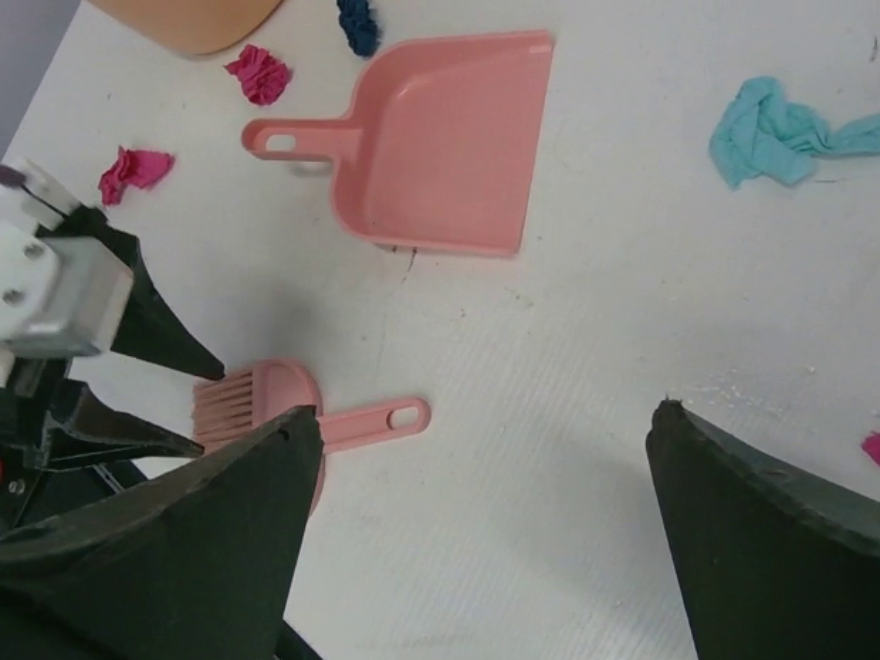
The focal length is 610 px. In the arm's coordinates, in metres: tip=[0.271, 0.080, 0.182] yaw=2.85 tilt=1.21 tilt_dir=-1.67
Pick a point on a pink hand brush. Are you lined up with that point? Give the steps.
Pink hand brush: at (264, 389)
Spot straight below the gripper: (645, 469)
Gap right in the image ≈ -0.257 m
Gap up in the image ≈ 0.064 m
Image right, in the arm's axes = (cos(yaw), sin(yaw)) = (cos(2.85), sin(2.85)) = (-0.958, 0.287)
Image up, in the arm's axes = (-sin(yaw), cos(yaw)) = (-0.287, -0.958)
Move = gap right × image right + gap up × image up = -0.257 × (-0.958, 0.287) + 0.064 × (-0.287, -0.958) = (0.228, -0.135) m
New position = tip + move = (0.271, 0.080) + (0.228, -0.135) = (0.499, -0.055) m
Length of the move = √(0.228² + (-0.135)²) = 0.265 m
Lined up (within 0.02 m)? 0.265 ≥ 0.02, so no
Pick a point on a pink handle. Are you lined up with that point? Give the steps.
Pink handle: at (327, 138)
Spot straight below the gripper: (645, 469)
Gap right in the image ≈ -0.190 m
Gap up in the image ≈ 0.224 m
Image right, in the arm's axes = (cos(yaw), sin(yaw)) = (cos(2.85), sin(2.85)) = (-0.958, 0.287)
Image up, in the arm's axes = (-sin(yaw), cos(yaw)) = (-0.287, -0.958)
Move = gap right × image right + gap up × image up = -0.190 × (-0.958, 0.287) + 0.224 × (-0.287, -0.958) = (0.118, -0.269) m
New position = tip + move = (0.271, 0.080) + (0.118, -0.269) = (0.389, -0.189) m
Length of the move = √(0.118² + (-0.269)²) = 0.294 m
Lined up (within 0.02 m)? 0.294 ≥ 0.02, so no
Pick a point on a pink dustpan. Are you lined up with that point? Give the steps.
Pink dustpan: at (432, 142)
Spot straight below the gripper: (645, 469)
Gap right in the image ≈ -0.124 m
Gap up in the image ≈ 0.215 m
Image right, in the arm's axes = (cos(yaw), sin(yaw)) = (cos(2.85), sin(2.85)) = (-0.958, 0.287)
Image up, in the arm's axes = (-sin(yaw), cos(yaw)) = (-0.287, -0.958)
Move = gap right × image right + gap up × image up = -0.124 × (-0.958, 0.287) + 0.215 × (-0.287, -0.958) = (0.057, -0.242) m
New position = tip + move = (0.271, 0.080) + (0.057, -0.242) = (0.328, -0.162) m
Length of the move = √(0.057² + (-0.242)²) = 0.249 m
Lined up (within 0.02 m)? 0.249 ≥ 0.02, so no
